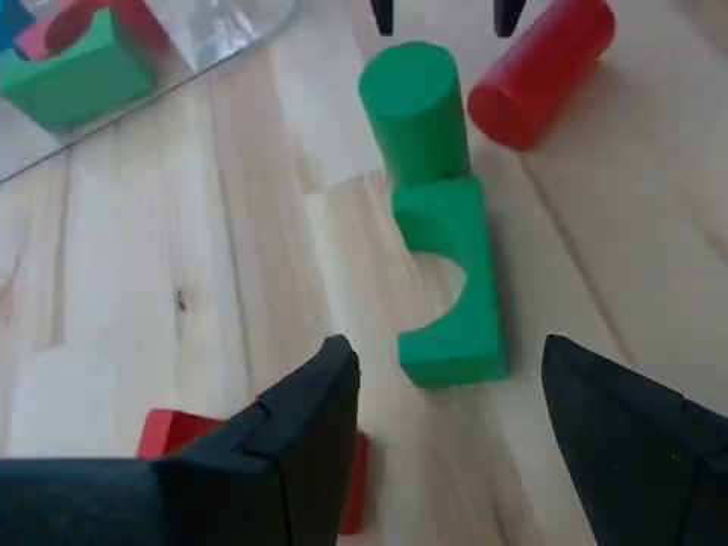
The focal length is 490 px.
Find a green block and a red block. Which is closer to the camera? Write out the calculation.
Green block: at (69, 88), depth ≈ 23.8 cm
Red block: at (173, 426), depth ≈ 14.3 cm
Depths: 14.3 < 23.8
Answer: red block
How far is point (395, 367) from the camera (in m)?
0.167
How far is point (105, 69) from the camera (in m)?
0.237
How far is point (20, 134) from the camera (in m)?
0.265
